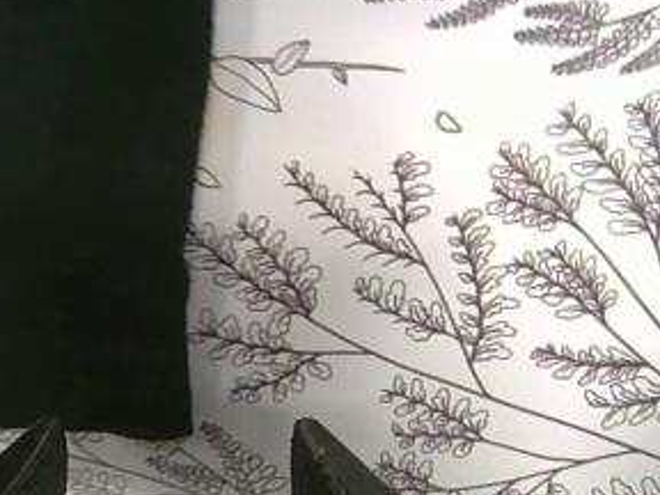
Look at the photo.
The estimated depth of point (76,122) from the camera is 13.6 centimeters.
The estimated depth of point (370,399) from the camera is 15.6 centimeters.
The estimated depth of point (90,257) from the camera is 14.5 centimeters.
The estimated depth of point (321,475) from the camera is 11.6 centimeters.
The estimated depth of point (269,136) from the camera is 14.0 centimeters.
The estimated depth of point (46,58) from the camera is 13.3 centimeters.
